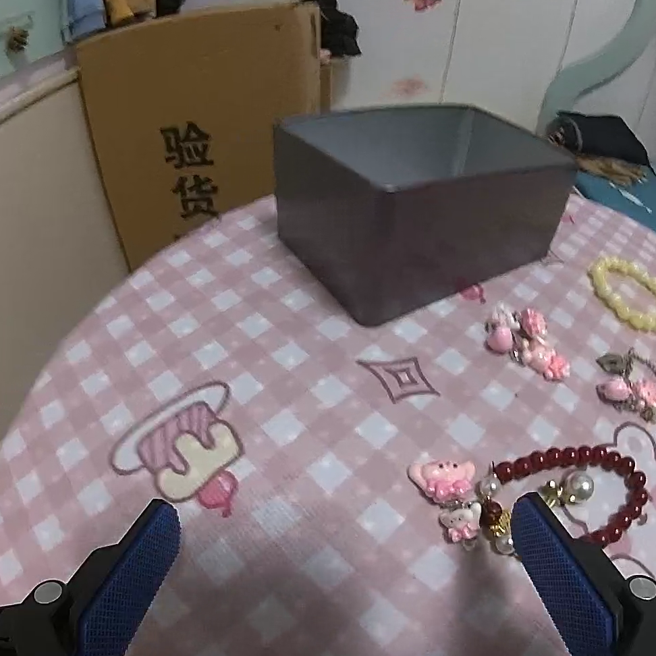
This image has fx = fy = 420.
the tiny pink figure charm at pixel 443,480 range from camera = 14 cm
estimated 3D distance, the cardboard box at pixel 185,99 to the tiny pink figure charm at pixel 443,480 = 80 cm
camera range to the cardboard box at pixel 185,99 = 60 cm
